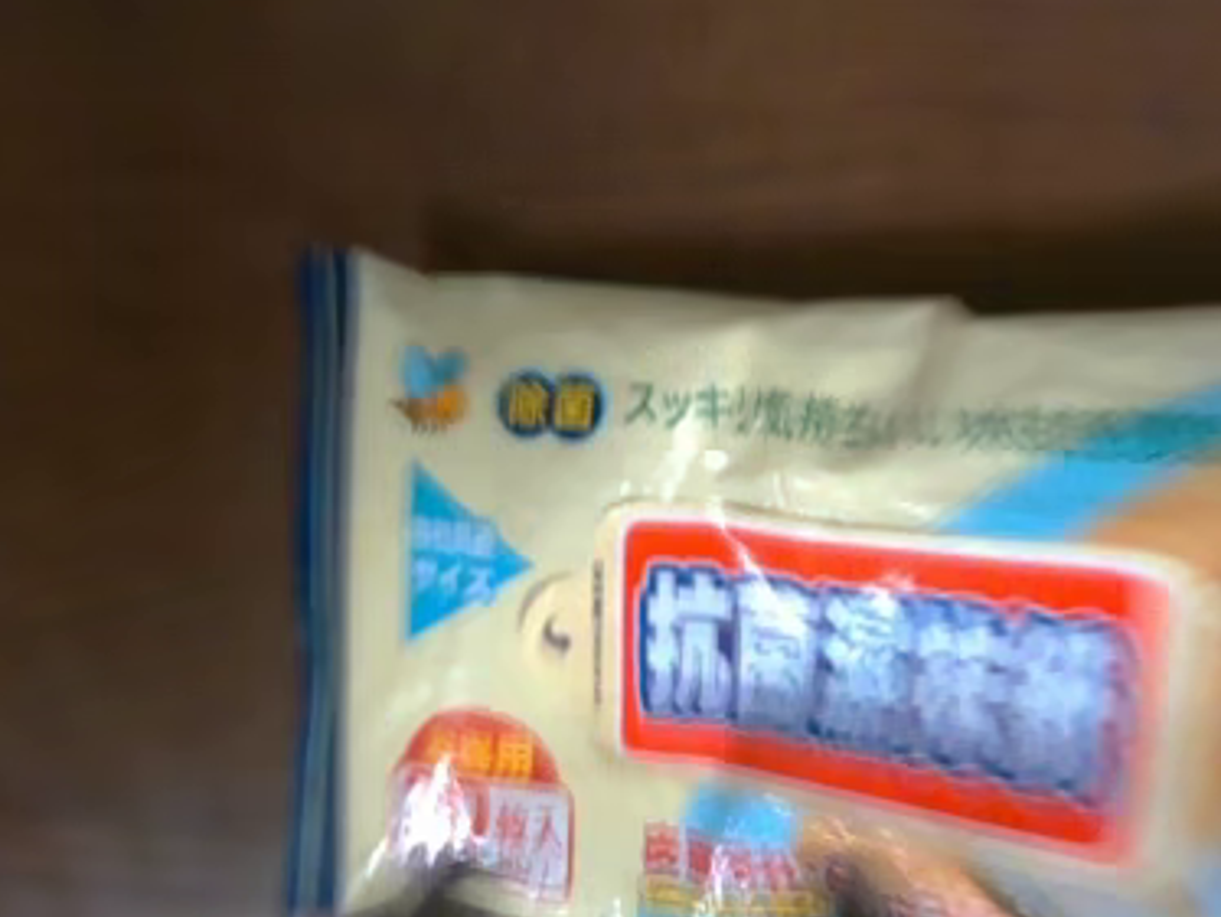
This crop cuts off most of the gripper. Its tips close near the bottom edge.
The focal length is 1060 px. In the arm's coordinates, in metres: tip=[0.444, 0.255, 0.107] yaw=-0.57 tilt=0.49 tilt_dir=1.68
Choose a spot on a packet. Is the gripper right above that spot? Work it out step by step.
Packet: pixel (1150, 602)
Where the gripper would land: (799, 702)
Error right in the image: about 0.052 m
Error up in the image: about 0.019 m
Image right, in the arm's axes = (cos(yaw), sin(yaw)) = (cos(-0.57), sin(-0.57)) = (0.842, -0.540)
Image up, in the arm's axes = (-sin(yaw), cos(yaw)) = (0.540, 0.842)
Move = error right * image right + error up * image up = 0.052 * (0.842, -0.540) + 0.019 * (0.540, 0.842) = (0.054, -0.012) m
Goal = tip + move = (0.444, 0.255) + (0.054, -0.012) = (0.498, 0.243) m
Length of the move = sqrt(0.054^2 + (-0.012)^2) = 0.055 m
Lined up (within 0.02 m)? 0.055 >= 0.02, so no
